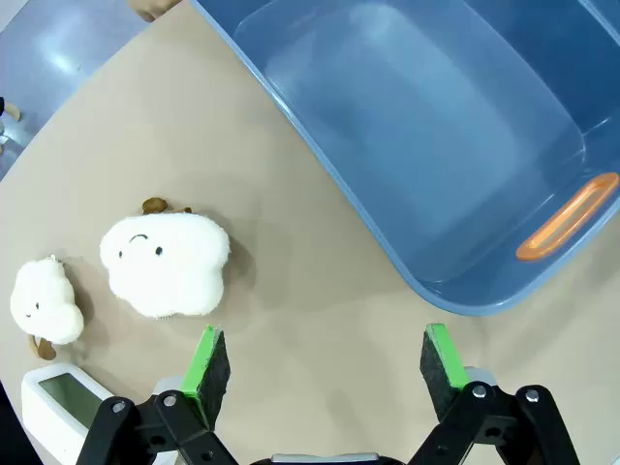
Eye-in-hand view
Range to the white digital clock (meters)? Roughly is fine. 0.19 m
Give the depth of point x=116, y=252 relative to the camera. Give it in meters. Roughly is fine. 0.21 m
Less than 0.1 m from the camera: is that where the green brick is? The camera can't see the green brick from here.
